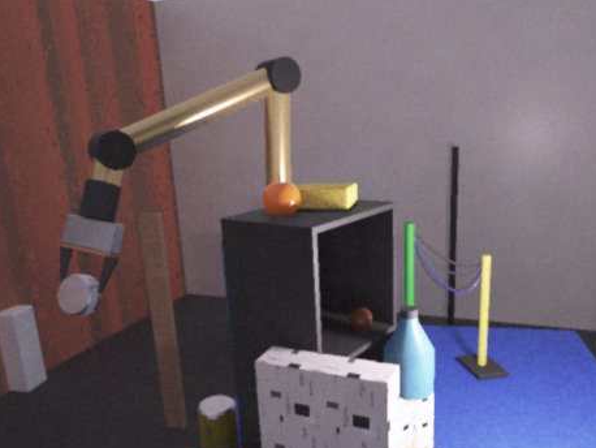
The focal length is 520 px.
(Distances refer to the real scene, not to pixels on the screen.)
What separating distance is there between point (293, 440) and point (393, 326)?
32.2 cm

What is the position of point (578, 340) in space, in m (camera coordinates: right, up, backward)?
(0.789, -0.333, -1.450)

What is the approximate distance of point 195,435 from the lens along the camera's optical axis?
2504 millimetres

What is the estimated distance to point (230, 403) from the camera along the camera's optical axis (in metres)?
0.995

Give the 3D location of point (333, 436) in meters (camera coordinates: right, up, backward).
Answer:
(0.052, -0.314, -0.736)

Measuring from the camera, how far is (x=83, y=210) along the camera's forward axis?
102.7cm

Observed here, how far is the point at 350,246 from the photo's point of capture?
1020 millimetres

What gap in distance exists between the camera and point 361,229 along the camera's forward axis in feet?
3.276

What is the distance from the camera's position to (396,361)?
88.7cm

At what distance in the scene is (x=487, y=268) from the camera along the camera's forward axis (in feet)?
4.110

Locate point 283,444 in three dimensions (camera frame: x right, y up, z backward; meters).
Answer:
(-0.024, -0.345, -0.779)

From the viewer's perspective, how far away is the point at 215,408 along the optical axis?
97.9 centimetres

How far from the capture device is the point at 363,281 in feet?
3.332
